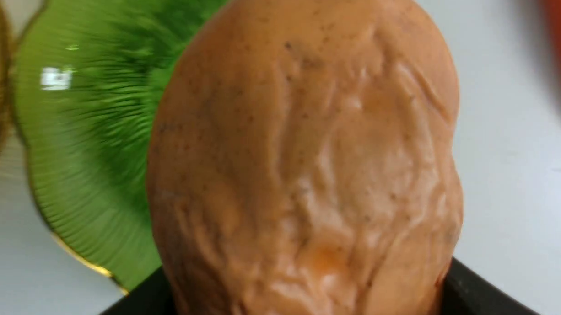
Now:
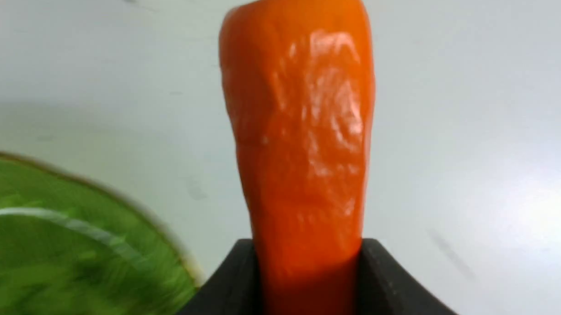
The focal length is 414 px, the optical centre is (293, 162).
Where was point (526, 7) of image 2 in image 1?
out of view
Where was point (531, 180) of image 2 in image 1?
out of view
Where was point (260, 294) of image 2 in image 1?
on the gripper
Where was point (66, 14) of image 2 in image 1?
out of view
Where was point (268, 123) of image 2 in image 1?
moved
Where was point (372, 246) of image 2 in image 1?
on the gripper
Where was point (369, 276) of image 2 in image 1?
on the gripper
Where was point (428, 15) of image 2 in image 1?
out of view
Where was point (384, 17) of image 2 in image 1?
out of view
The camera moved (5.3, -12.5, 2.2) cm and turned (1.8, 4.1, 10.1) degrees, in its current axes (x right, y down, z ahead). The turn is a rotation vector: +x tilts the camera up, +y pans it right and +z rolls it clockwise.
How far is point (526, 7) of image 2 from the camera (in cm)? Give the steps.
Same point in image 1: out of view, so can't triangulate
Estimated depth ≈ 26.7 cm
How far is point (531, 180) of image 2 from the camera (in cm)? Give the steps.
Same point in image 1: out of view, so can't triangulate
Estimated depth ≈ 26.6 cm
